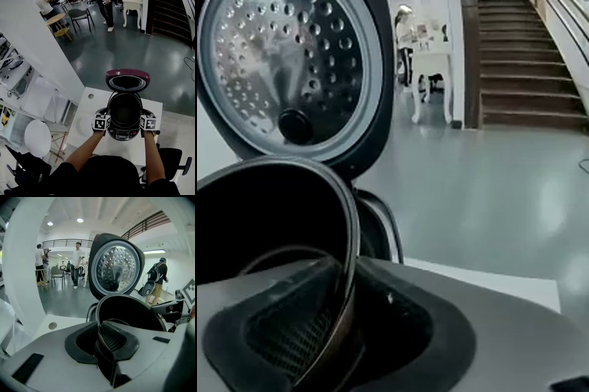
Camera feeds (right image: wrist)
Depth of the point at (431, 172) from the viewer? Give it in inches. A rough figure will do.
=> The camera is 64 inches from the point at (431, 172).
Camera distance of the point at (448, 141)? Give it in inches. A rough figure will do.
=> The camera is 77 inches from the point at (448, 141).
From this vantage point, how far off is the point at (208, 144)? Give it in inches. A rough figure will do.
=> Looks like 22 inches.
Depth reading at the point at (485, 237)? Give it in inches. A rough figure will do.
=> I'd estimate 45 inches.
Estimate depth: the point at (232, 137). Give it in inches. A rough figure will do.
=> Close to 9 inches.
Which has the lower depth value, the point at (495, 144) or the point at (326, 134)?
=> The point at (326, 134), by the look of it.
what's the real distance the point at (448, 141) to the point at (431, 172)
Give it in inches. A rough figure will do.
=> Estimated: 20 inches.
